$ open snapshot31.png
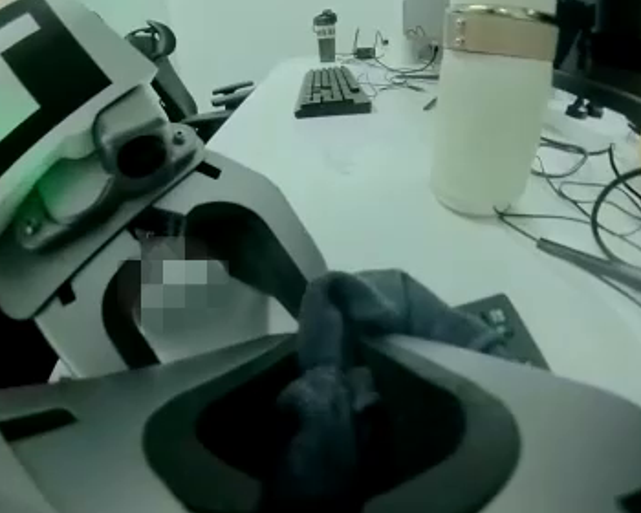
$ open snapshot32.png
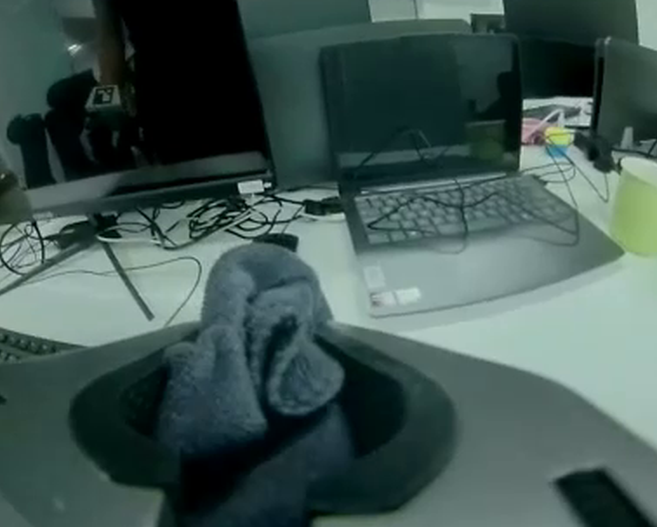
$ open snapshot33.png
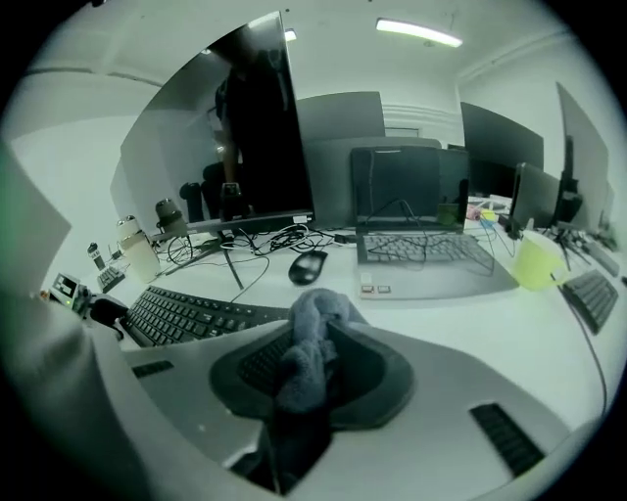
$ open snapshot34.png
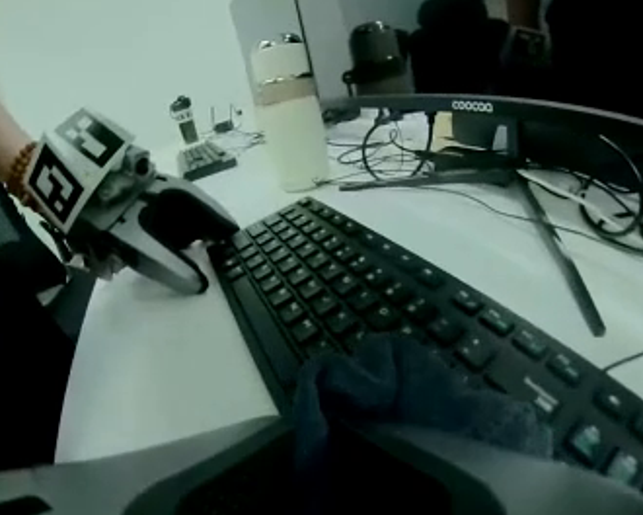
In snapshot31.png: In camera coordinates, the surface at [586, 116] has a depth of 0.288 metres.
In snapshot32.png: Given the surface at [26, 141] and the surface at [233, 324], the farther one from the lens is the surface at [26, 141].
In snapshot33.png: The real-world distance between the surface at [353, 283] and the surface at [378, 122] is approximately 0.539 metres.
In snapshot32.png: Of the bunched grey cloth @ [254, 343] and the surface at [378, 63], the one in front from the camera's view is the bunched grey cloth @ [254, 343].
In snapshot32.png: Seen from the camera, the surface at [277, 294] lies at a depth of 0.104 metres.
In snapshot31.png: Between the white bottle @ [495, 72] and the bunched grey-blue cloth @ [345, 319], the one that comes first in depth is the bunched grey-blue cloth.
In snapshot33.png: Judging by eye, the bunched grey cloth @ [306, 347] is 0.085 metres from the camera.
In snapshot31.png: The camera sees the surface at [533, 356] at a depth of 0.103 metres.
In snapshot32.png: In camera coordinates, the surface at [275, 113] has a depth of 0.333 metres.
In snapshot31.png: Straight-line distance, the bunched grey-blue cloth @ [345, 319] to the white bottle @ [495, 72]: 0.171 metres.
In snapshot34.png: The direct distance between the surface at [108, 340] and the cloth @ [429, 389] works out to 0.267 metres.
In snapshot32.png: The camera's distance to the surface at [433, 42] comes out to 0.273 metres.
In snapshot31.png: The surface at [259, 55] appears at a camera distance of 1.366 metres.
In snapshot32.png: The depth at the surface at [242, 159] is 0.200 metres.
